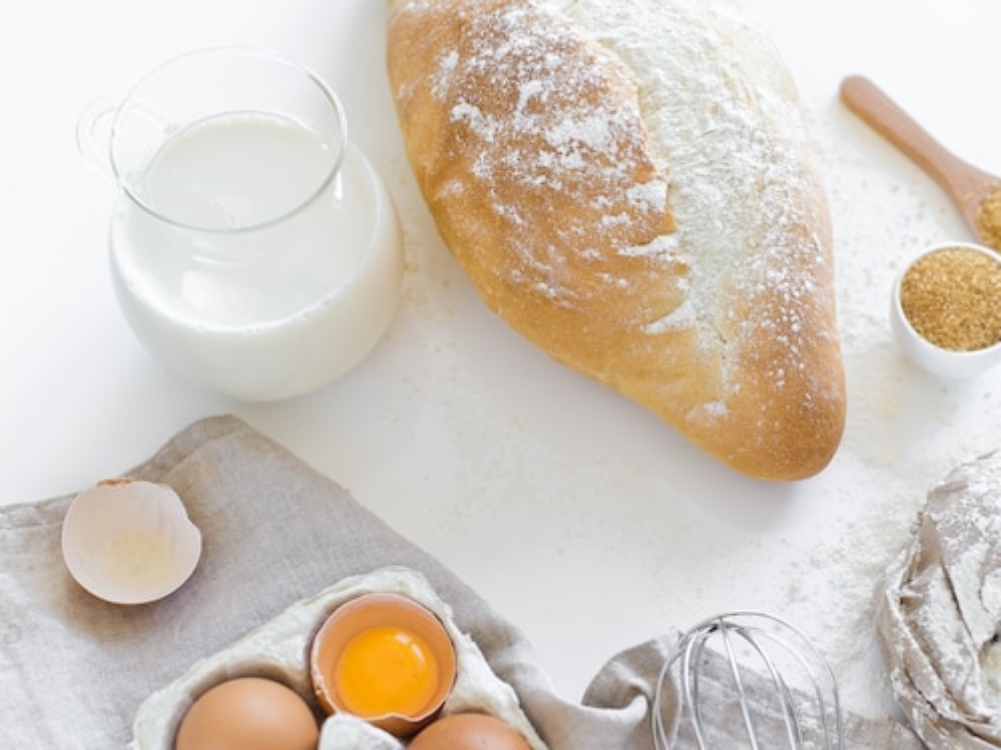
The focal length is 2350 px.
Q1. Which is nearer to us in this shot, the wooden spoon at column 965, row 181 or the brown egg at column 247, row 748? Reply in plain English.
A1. Of the wooden spoon at column 965, row 181 and the brown egg at column 247, row 748, the camera is closer to the brown egg.

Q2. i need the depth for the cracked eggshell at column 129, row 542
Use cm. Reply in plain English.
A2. The cracked eggshell at column 129, row 542 is at a depth of 74.3 centimeters.

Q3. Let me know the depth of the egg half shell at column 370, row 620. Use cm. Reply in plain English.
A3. The depth at the egg half shell at column 370, row 620 is 71.3 centimeters.

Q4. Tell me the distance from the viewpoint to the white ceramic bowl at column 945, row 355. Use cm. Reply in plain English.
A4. The range from the camera to the white ceramic bowl at column 945, row 355 is 77.9 centimeters.

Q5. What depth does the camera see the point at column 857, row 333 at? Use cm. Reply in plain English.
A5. Seen from the camera, the point at column 857, row 333 lies at a depth of 80.4 centimeters.

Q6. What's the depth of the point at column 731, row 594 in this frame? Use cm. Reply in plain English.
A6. The distance between the lens and the point at column 731, row 594 is 76.9 centimeters.

